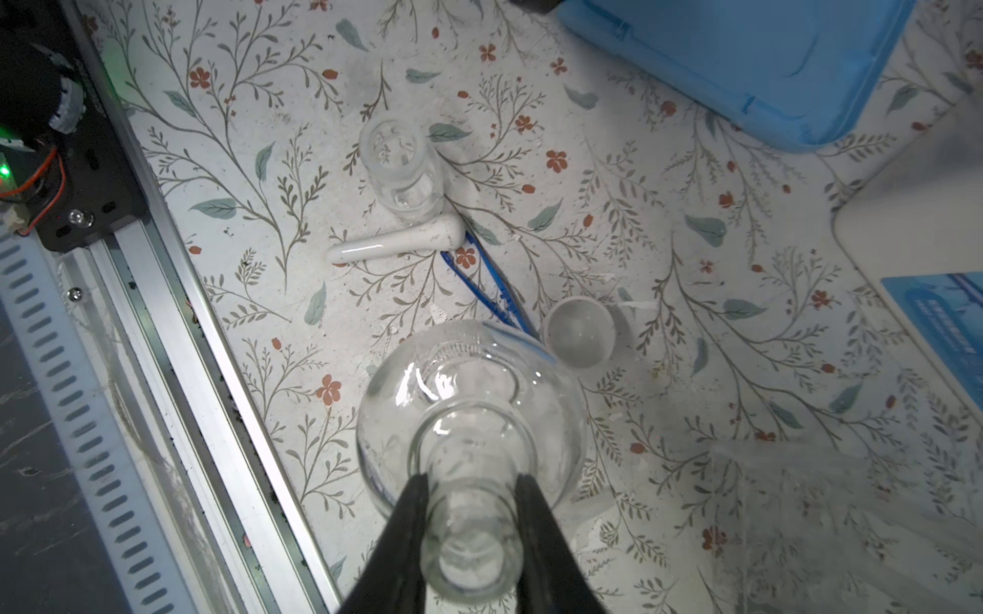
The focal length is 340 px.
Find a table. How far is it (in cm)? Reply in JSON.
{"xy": [745, 372], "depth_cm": 25.0}
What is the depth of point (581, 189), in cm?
25.7
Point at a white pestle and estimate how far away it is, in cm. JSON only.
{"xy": [398, 244], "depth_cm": 23.9}
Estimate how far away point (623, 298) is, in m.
0.253
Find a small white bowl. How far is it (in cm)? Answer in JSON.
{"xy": [580, 331], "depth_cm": 22.6}
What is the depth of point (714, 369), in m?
0.250
